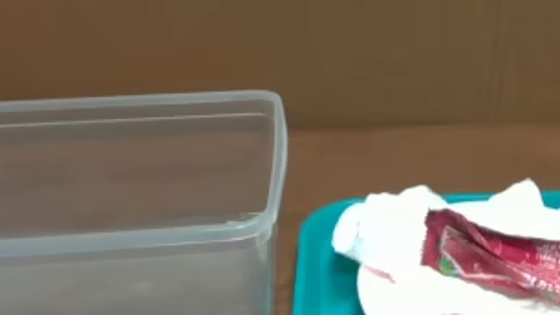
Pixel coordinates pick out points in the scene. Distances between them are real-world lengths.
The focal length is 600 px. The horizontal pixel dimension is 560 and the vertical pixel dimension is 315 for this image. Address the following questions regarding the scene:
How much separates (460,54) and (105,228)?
14.42 inches

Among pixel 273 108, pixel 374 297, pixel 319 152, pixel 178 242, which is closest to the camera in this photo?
pixel 178 242

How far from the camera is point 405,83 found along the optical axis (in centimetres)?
60.1

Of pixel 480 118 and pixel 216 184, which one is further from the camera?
pixel 480 118

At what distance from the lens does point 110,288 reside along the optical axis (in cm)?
29.0

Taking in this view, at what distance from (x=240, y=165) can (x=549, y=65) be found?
340mm

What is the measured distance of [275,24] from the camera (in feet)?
1.925

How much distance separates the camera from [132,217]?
474mm

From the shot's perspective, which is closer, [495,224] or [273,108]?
[495,224]

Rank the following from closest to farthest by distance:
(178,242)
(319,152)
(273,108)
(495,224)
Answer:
(178,242), (495,224), (273,108), (319,152)

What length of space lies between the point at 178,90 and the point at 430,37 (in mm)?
259

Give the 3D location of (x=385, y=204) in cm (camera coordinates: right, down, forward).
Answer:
(6.9, 3.1, 38.3)

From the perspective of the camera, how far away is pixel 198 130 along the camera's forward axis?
44.4 cm

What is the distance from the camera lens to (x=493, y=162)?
0.522 m

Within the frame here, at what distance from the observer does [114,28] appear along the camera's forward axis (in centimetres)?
60.5

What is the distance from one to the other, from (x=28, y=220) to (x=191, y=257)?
0.252m

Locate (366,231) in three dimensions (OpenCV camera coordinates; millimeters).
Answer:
(54, 46, 363)

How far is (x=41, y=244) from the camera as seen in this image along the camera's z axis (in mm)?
279

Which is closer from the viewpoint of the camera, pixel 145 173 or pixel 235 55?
pixel 145 173

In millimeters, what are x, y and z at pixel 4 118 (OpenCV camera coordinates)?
(-192, -27, 447)

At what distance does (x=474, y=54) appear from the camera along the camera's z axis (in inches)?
22.87

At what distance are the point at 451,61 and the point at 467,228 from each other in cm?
29.9

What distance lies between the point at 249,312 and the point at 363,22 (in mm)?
358
